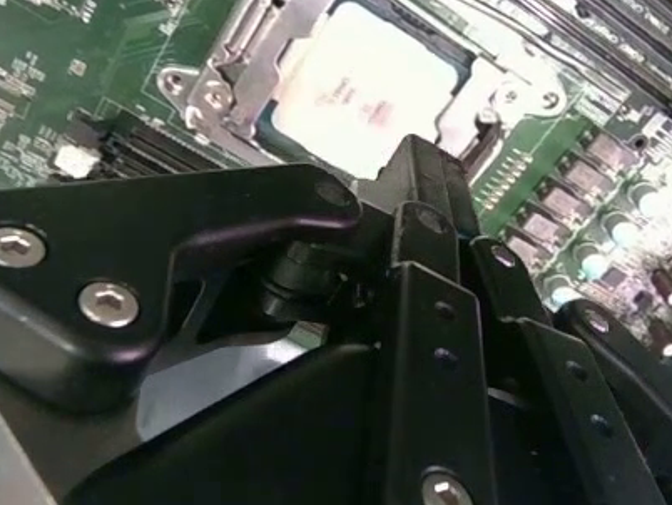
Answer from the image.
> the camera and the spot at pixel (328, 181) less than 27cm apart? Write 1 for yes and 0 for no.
1
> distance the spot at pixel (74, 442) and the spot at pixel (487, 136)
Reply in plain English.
Roughly 15.6cm.
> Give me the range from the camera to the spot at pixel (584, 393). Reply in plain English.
It's 8.8cm away.
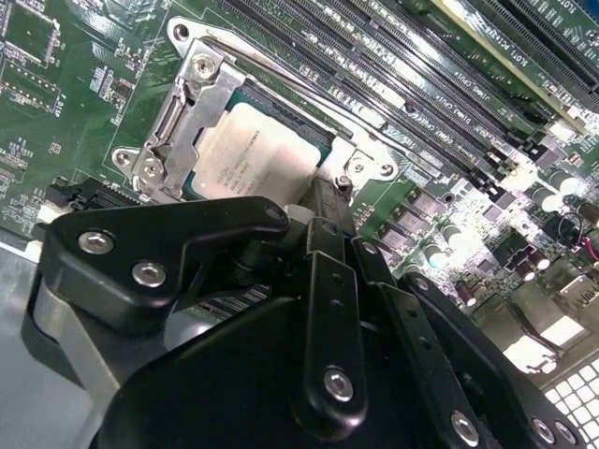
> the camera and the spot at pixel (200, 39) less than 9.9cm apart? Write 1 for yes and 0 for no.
0
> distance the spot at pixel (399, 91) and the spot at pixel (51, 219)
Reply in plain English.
Roughly 14.6cm.
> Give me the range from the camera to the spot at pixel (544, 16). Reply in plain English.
It's 12.8cm away.
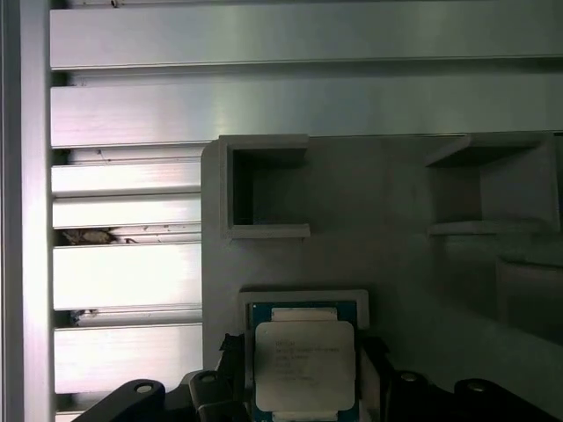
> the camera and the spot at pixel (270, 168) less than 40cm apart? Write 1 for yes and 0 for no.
1
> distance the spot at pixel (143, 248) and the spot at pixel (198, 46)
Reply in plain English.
Roughly 10.5cm.
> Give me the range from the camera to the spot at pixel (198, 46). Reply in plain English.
It's 17.4cm away.
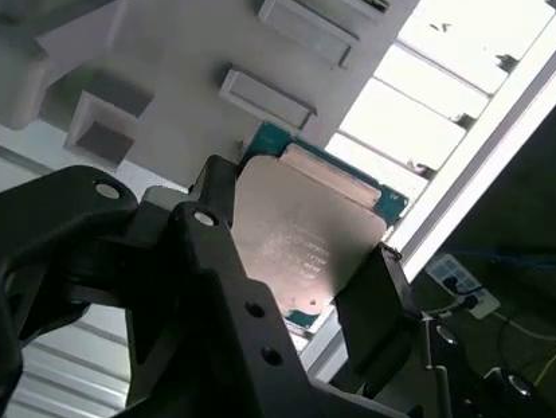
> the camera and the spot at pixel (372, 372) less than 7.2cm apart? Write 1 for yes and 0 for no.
0
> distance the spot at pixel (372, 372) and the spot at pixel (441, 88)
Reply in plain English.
Roughly 24.6cm.
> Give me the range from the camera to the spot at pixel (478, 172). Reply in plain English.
It's 35.4cm away.
